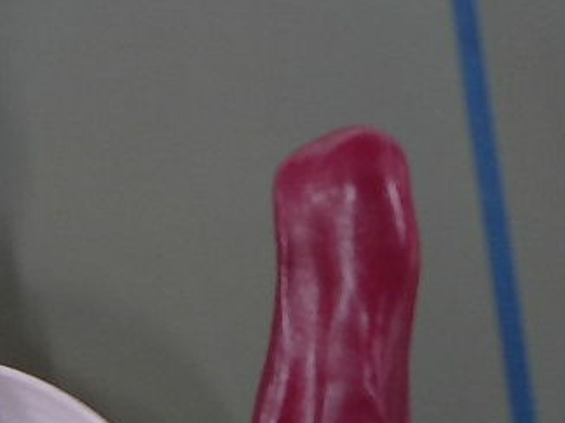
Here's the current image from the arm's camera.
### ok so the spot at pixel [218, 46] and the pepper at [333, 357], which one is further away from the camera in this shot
The farther one is the spot at pixel [218, 46].

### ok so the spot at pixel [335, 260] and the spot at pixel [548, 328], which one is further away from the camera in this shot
The farther one is the spot at pixel [548, 328].

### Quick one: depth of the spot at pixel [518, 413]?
I'd say 32.9 cm.

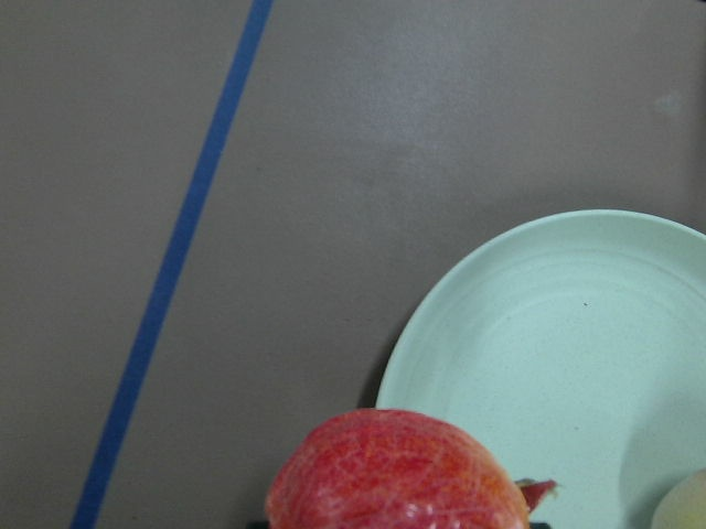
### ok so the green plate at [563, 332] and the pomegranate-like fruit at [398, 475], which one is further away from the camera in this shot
The farther one is the green plate.

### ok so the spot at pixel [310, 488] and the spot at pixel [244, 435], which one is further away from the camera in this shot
The farther one is the spot at pixel [244, 435].

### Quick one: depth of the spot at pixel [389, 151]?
I'd say 27.0 cm.

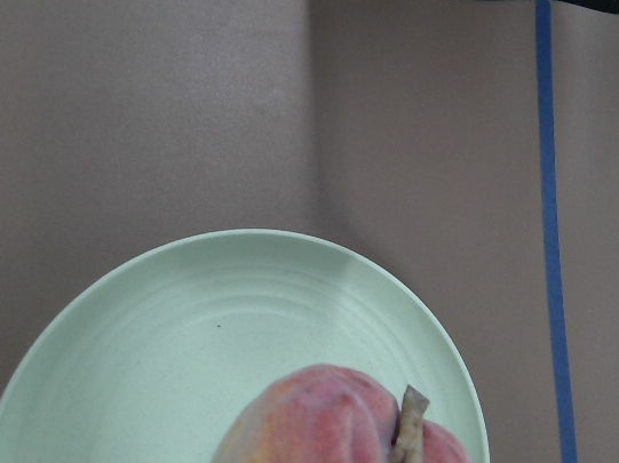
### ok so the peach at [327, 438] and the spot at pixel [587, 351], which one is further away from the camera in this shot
The farther one is the spot at pixel [587, 351].

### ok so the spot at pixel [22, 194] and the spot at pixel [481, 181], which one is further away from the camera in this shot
The farther one is the spot at pixel [481, 181].

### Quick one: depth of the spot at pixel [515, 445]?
I'd say 29.4 cm.

